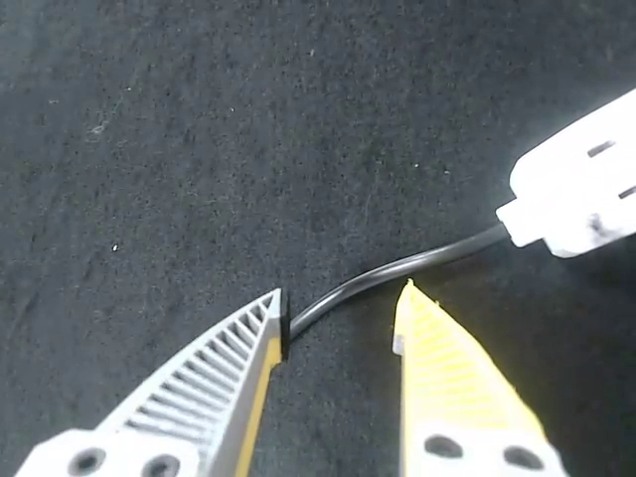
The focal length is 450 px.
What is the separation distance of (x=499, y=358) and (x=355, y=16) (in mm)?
95

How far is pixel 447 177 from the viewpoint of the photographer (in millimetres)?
109

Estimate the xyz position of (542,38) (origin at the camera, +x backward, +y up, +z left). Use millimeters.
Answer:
(-106, 47, -53)

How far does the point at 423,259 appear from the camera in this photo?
0.353ft

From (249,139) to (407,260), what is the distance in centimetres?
5.7

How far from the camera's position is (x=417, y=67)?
0.115m

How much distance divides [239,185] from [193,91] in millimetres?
35

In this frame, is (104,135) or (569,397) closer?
(569,397)

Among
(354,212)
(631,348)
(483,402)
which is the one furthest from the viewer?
(354,212)

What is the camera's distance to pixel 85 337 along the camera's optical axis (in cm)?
13.9

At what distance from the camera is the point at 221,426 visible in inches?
2.90

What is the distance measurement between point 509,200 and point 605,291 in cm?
2.8

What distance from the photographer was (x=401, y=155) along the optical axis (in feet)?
0.373

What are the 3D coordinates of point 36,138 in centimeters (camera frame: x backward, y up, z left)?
(-15.6, 3.5, 9.8)

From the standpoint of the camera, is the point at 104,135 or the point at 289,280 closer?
the point at 289,280

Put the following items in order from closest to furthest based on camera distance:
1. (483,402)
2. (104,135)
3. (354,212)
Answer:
1. (483,402)
2. (354,212)
3. (104,135)

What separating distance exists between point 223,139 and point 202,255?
0.035m

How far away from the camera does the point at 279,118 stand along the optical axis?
126mm

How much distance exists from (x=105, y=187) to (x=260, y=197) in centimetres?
5.5

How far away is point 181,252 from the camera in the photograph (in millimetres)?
132

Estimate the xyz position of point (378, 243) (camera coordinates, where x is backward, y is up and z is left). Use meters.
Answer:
(-0.113, -0.001, -0.015)

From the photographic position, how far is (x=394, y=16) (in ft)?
0.390
